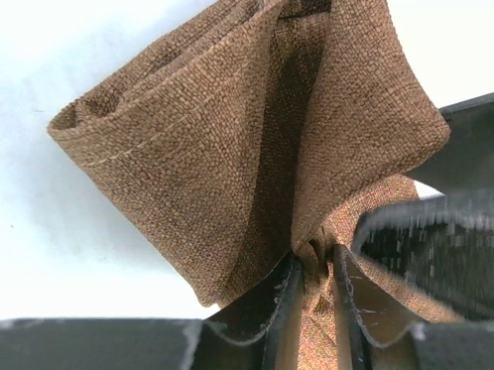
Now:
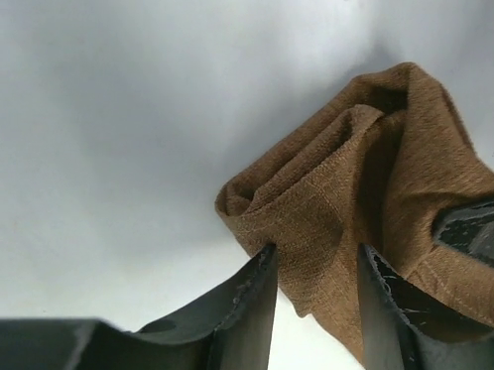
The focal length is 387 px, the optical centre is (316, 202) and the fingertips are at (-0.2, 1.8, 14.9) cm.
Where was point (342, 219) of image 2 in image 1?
[254, 153]
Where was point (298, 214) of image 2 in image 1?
[188, 130]
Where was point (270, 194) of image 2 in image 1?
[140, 95]
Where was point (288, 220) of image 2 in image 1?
[171, 140]
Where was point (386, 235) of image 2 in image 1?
[302, 182]
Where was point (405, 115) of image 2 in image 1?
[328, 14]
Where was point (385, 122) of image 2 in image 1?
[304, 26]
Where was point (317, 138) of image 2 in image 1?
[213, 29]
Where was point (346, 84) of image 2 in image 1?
out of view
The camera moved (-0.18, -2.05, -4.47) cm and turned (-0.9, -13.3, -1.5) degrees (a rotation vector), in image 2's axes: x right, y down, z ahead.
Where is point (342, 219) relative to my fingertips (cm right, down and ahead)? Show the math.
Match in image 1: (254, 153)
Lens distortion: small
Corrected for the turn = (254, 153) rotated by (0.9, 13.3, 1.5) degrees = (346, 147)
Shift in y = 147 - 219 = -72 px
Pixels from centre = 147 - 202 = -55 px
Depth = (focal length · move down - pixels from centre · move ahead) / shift = (387 · (-2.05) - (-55) · (-4.47)) / (-72) = (-793.35 - 245.85) / (-72) = -1039.2 / (-72) = 14.4 cm
Right of the camera = (x - centre x) · depth / focal length = (342 - 316) · 14.4 / 387 = 1.0 cm
Down from the camera = (y - centre y) · depth / focal length = (219 - 202) · 14.4 / 387 = 0.6 cm
From the fingertips = (right, down, depth) - fingertips = (1.0, 0.6, 14.4) - (-0.2, 1.8, 14.9) = (1.2, -1.2, -0.5) cm
If I closed now, would that point be between the fingertips? maybe
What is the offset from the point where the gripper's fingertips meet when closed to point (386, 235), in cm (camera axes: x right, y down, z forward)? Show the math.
Match in image 1: (302, 182)
Lens distortion: small
Corrected for the turn = (302, 182) rotated by (0.9, 13.3, 1.5) degrees = (393, 176)
Shift in y = 176 - 235 = -59 px
Pixels from centre = 176 - 202 = -26 px
Depth = (focal length · move down - pixels from centre · move ahead) / shift = (387 · (-2.05) - (-26) · (-4.47)) / (-59) = (-793.35 - 116.22) / (-59) = -909.57 / (-59) = 15.4 cm
Right of the camera = (x - centre x) · depth / focal length = (386 - 316) · 15.4 / 387 = 2.8 cm
Down from the camera = (y - centre y) · depth / focal length = (235 - 202) · 15.4 / 387 = 1.3 cm
From the fingertips = (right, down, depth) - fingertips = (2.8, 1.3, 15.4) - (-0.2, 1.8, 14.9) = (3.0, -0.5, 0.5) cm
If I closed now, would that point be between the fingertips? maybe
